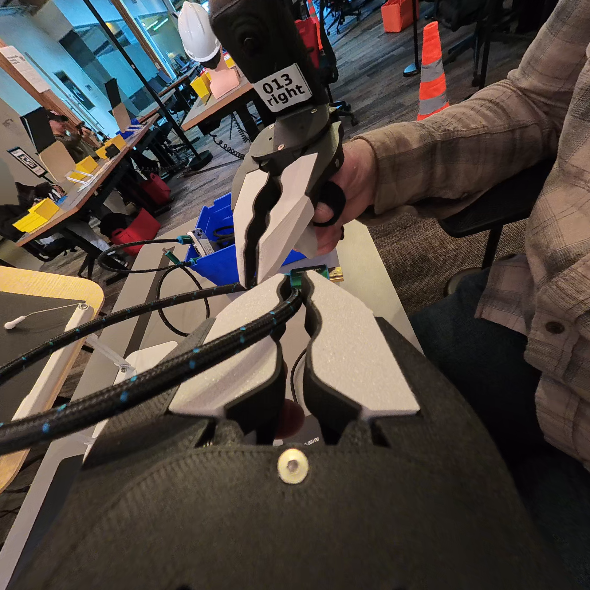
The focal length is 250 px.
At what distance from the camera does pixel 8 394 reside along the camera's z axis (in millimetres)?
317

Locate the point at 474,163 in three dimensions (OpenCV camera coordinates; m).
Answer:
(0.195, -0.143, 0.269)

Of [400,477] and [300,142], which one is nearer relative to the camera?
[400,477]

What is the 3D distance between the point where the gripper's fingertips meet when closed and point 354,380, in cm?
8.2

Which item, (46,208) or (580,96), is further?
(46,208)

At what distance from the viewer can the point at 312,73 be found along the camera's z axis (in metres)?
0.184

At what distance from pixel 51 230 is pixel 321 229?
108.35 inches

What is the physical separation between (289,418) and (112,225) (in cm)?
313.9

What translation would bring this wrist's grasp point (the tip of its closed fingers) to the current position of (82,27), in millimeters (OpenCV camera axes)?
(-4139, -5192, 4672)

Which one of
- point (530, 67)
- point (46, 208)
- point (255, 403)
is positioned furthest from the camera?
point (46, 208)

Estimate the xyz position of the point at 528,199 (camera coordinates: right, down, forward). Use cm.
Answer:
(26.0, -10.7, 27.6)

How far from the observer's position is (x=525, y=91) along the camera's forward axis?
0.250 m

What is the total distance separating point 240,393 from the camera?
0.067m

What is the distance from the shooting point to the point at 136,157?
3362 millimetres

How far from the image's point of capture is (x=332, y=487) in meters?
0.046

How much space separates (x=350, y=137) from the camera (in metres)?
2.206

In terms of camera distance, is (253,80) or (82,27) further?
(82,27)

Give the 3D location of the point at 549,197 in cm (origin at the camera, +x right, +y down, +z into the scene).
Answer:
(23.0, -8.8, 22.3)

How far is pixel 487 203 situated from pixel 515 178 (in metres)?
0.038

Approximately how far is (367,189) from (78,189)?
2997 millimetres

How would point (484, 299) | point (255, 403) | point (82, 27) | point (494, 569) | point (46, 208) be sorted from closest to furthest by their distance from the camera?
point (494, 569) < point (255, 403) < point (484, 299) < point (46, 208) < point (82, 27)

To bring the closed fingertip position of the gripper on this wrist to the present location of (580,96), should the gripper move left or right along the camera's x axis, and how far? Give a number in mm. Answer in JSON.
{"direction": "right", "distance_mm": 219}

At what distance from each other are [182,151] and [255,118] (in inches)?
59.12

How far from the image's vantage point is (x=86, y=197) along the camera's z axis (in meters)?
1.969

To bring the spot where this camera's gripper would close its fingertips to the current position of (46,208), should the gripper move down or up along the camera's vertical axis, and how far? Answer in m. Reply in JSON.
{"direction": "up", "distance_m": 0.696}

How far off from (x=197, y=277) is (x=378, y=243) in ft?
3.428

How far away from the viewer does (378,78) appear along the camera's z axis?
2.710 metres
